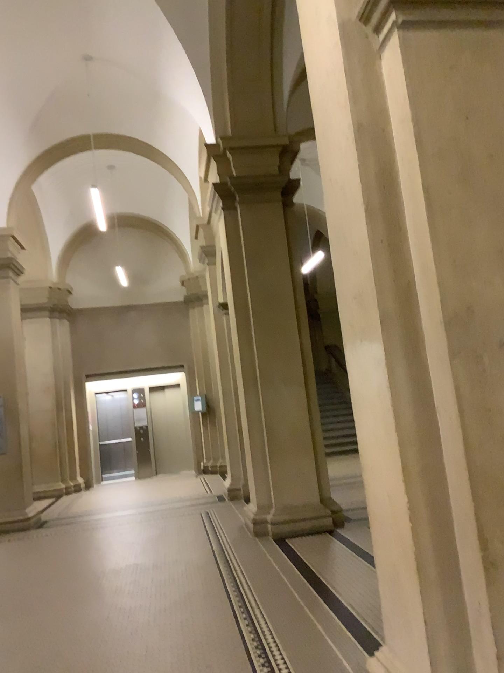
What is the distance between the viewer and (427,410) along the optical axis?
231cm

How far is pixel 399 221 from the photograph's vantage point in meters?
2.46

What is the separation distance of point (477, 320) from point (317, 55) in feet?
4.99

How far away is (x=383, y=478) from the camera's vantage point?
2.55 metres

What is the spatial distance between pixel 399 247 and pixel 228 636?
111 inches

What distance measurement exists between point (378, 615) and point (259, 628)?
33.2 inches

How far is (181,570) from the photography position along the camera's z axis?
4.93m

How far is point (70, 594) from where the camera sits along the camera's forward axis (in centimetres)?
464

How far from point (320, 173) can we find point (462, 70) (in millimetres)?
779

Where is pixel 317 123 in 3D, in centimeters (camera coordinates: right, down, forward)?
(34, -104, 282)

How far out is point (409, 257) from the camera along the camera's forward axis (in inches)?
95.5

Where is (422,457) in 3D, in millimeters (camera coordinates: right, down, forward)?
(709, 529, 2307)

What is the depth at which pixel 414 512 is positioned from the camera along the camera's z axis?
2305 millimetres

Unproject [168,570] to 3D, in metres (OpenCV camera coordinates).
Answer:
(-0.74, 2.14, 4.97)

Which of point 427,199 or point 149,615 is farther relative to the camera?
point 149,615

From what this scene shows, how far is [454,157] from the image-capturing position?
7.69ft

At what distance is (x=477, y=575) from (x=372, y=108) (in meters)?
2.01

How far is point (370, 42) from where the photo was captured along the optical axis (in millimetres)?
2520

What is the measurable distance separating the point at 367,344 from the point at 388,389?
218mm
